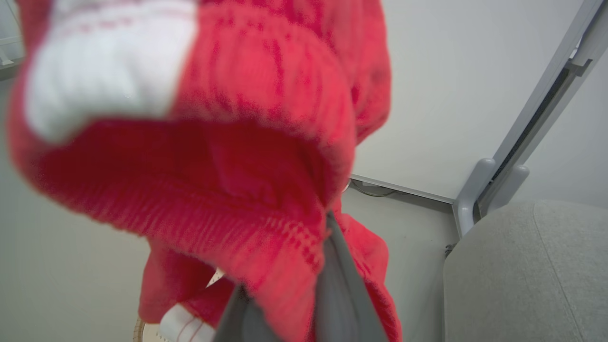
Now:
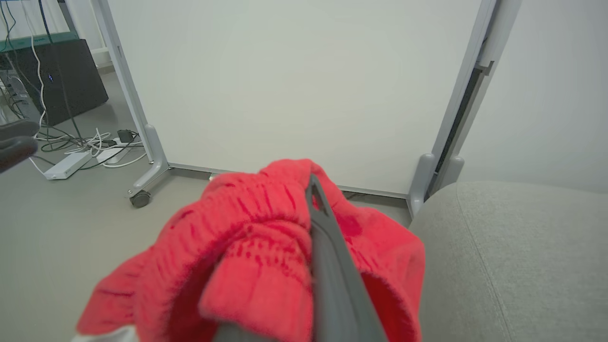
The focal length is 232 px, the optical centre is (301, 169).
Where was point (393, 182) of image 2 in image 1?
[441, 184]
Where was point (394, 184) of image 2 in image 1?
[442, 186]
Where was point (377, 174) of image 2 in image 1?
[424, 173]
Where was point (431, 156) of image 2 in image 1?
[491, 161]
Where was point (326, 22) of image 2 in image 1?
out of view
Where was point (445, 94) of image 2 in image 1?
[524, 93]
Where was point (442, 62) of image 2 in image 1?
[528, 55]
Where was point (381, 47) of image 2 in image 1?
[457, 30]
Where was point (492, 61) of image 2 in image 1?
[590, 59]
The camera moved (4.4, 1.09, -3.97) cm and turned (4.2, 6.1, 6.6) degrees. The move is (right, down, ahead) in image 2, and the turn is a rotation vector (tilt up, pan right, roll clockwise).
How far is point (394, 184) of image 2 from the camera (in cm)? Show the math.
Same point in image 1: (442, 186)
Lens distortion: small
Corrected for the turn = (442, 186) rotated by (-4.2, -6.1, -6.6) degrees = (413, 188)
Disparity in x = 413 − 394 = 19 px
Pixels from centre = 413 − 301 = 112 px
Depth = (focal length × move right − pixels from centre × move ahead) / disparity = (232 × 4.4 − 112 × (-3.97)) / 19 = (1020.8 − (-444.64)) / 19 = 1465.44 / 19 = 77.1 cm
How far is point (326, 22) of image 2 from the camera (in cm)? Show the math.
Same point in image 1: out of view, so can't triangulate
Depth ≈ 54.3 cm
